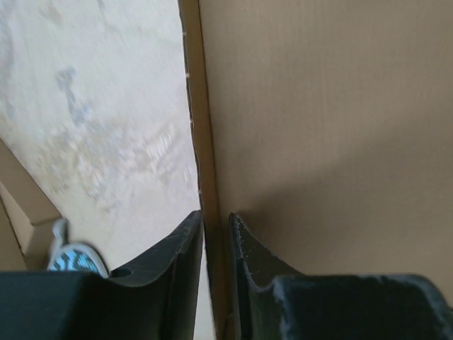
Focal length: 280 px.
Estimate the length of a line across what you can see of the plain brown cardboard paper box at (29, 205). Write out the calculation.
Physical size ≈ 13.4 cm
Endpoints: (8, 149), (48, 252)
Size in the image = √((48 - 8)² + (252 - 149)²) = 110 px
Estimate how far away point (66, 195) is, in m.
0.29
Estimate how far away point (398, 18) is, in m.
0.14
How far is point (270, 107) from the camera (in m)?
0.18
